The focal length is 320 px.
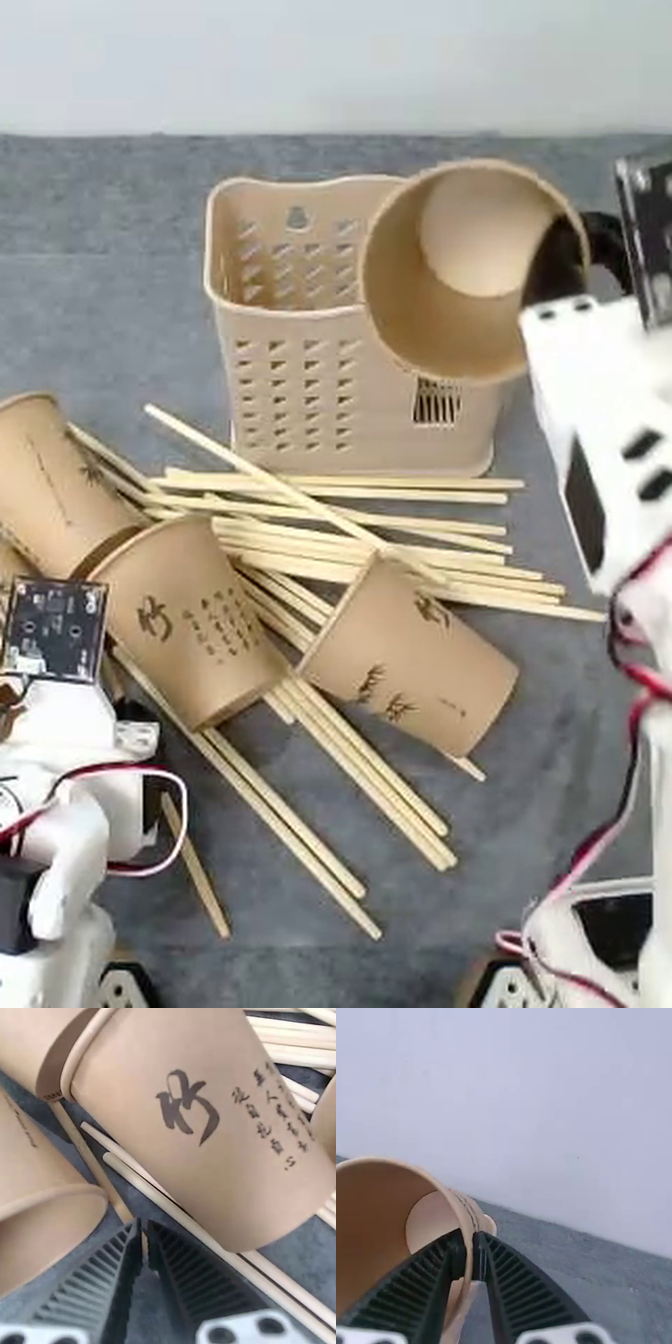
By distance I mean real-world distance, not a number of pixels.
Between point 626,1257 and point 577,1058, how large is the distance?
0.987 ft

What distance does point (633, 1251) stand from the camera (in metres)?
0.508

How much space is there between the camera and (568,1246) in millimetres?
483

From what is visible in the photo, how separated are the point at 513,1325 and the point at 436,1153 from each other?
16.96 inches

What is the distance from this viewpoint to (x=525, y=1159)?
0.479m

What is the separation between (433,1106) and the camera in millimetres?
439

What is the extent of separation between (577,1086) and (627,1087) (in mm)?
59

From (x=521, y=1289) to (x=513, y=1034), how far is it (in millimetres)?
339

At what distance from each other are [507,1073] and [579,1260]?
0.280 metres

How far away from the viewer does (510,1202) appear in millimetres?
534

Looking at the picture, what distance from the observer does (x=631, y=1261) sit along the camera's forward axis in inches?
19.36

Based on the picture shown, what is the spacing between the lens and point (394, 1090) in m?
0.431

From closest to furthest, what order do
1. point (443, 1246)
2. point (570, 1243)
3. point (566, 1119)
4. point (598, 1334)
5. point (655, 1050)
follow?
1. point (598, 1334)
2. point (443, 1246)
3. point (655, 1050)
4. point (566, 1119)
5. point (570, 1243)

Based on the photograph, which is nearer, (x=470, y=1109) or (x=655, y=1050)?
(x=655, y=1050)

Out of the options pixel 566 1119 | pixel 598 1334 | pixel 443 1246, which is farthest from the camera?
pixel 566 1119

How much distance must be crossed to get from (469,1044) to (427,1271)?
34.0 cm

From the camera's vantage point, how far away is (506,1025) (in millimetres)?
364

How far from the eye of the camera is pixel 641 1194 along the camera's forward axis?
492mm

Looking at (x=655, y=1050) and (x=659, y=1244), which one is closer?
(x=655, y=1050)

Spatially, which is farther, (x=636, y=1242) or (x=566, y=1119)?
(x=636, y=1242)

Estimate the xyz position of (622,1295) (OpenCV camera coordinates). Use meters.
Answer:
(0.159, 0.161, 0.444)

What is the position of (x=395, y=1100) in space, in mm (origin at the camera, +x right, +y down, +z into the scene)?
(-154, -108, 441)

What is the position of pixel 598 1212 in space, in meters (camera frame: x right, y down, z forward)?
(0.152, 0.059, 0.523)
